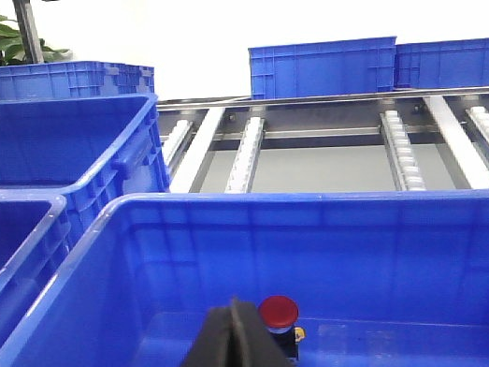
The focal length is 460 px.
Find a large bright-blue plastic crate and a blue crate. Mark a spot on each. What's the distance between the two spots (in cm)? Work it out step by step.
Large bright-blue plastic crate: at (74, 79), depth ≈ 153.1 cm
Blue crate: at (357, 66), depth ≈ 137.7 cm
Difference across the image ≈ 89.1 cm
Depth difference = 153.1 − 137.7 = 15.4 cm
Total distance = √(difference across the image² + depth difference²) = √(89.1² + 15.4²) = 90.4 cm
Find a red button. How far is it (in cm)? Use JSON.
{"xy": [278, 311], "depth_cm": 43.5}
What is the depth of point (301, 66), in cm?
140.0
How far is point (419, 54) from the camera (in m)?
1.643
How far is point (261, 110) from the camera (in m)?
1.089
